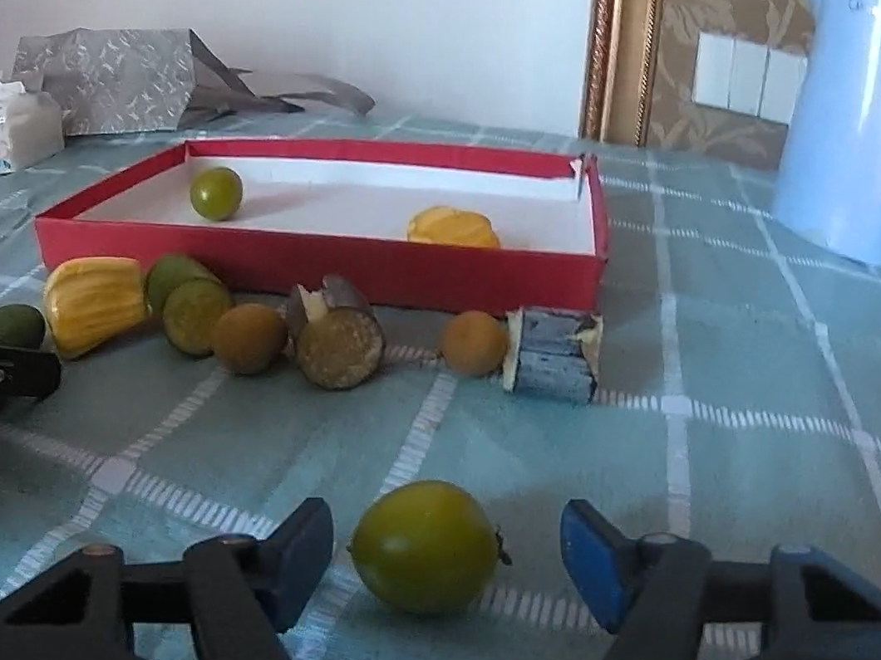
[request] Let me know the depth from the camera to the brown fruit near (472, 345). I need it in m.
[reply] 0.237 meters.
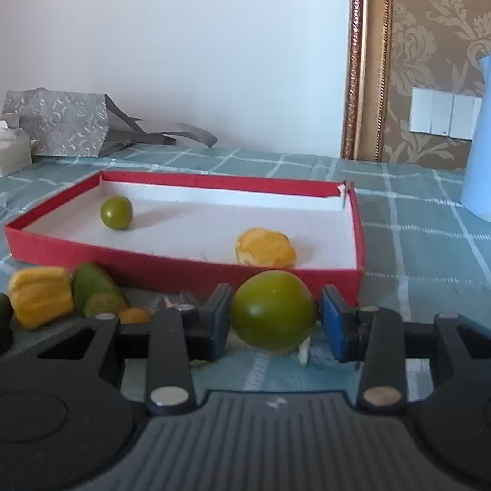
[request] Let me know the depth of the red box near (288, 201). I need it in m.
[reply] 0.417 meters.
